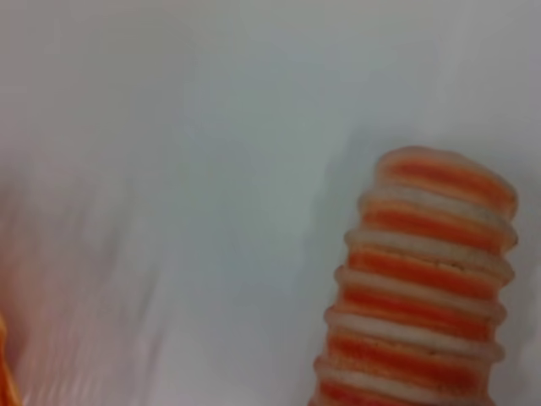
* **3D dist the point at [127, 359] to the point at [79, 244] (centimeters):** 6
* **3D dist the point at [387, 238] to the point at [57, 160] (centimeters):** 16
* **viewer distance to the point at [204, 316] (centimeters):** 22
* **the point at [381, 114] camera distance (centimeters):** 23
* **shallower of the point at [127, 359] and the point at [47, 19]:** point at [127, 359]
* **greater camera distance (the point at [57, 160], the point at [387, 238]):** point at [57, 160]
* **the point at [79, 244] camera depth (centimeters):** 23
